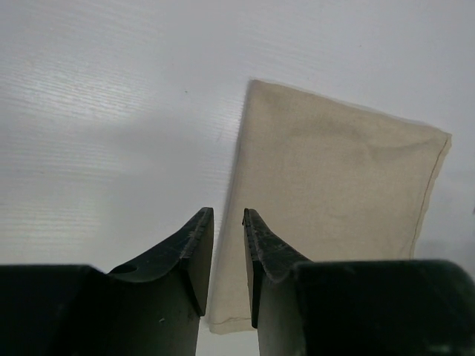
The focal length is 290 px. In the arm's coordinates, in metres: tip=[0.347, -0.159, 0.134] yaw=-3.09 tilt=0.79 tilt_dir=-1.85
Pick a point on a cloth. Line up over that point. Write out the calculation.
Cloth: at (337, 176)
Where the gripper would land: (191, 180)
Offset right in the picture ≈ 0.156 m
Offset up in the picture ≈ -0.003 m
Picture right, in the arm's axes = (cos(yaw), sin(yaw)) = (cos(-3.09), sin(-3.09)) = (-0.999, -0.052)
Picture up, in the arm's axes = (-sin(yaw), cos(yaw)) = (0.052, -0.999)
Move = offset right * picture right + offset up * picture up = 0.156 * (-0.999, -0.052) + (-0.003) * (0.052, -0.999) = (-0.156, -0.005) m
Goal = tip + move = (0.347, -0.159) + (-0.156, -0.005) = (0.191, -0.164) m
Distance to move = sqrt((-0.156)^2 + (-0.005)^2) = 0.156 m
Lined up before moving (within 0.02 m)? 0.156 >= 0.02, so no
